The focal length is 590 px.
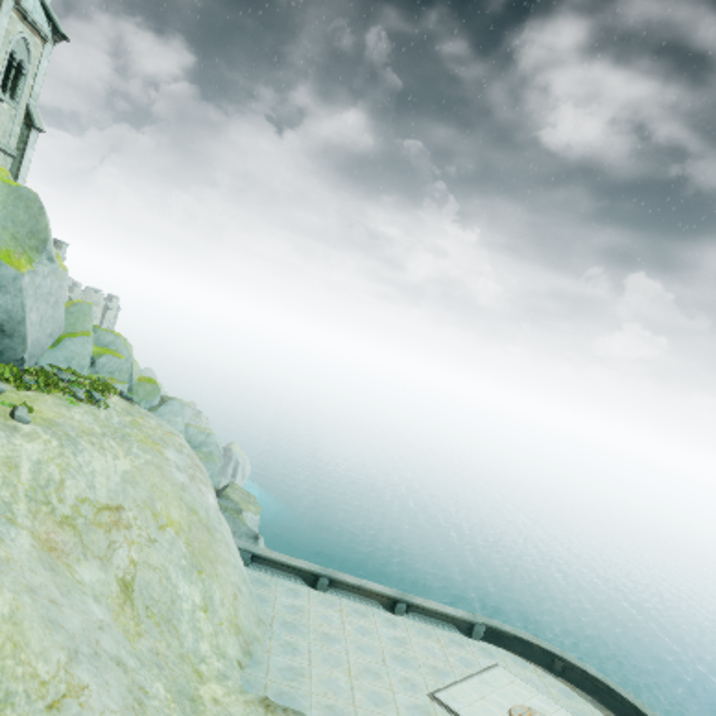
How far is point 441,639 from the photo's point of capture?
2536 centimetres

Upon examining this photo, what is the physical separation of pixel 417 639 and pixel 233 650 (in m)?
9.37

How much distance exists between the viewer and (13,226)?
70.7ft

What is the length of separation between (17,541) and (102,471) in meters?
4.46

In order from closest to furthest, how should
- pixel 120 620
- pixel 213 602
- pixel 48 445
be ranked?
1. pixel 120 620
2. pixel 48 445
3. pixel 213 602

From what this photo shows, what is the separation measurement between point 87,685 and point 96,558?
14.5ft

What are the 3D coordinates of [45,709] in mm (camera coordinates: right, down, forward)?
(-6204, 6989, 10877)

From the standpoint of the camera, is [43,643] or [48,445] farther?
[48,445]

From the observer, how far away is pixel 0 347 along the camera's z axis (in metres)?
21.2

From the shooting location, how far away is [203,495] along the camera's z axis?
22470mm

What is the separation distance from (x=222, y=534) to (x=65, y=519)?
7115mm

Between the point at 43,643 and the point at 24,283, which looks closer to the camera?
the point at 43,643

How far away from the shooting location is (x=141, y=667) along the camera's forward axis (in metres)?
14.1

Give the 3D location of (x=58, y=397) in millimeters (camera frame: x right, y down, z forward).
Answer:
(-10945, 1511, 20652)

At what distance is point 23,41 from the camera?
91.7 feet

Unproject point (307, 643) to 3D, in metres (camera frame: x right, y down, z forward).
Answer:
(-1.91, 10.54, 21.02)

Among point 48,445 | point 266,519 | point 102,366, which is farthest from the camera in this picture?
point 266,519

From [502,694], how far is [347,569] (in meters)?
53.0

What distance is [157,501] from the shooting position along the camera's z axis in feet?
63.8

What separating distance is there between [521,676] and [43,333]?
2413 centimetres

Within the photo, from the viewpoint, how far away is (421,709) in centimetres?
1944

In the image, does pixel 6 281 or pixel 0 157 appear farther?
pixel 0 157

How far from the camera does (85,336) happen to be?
2565 centimetres
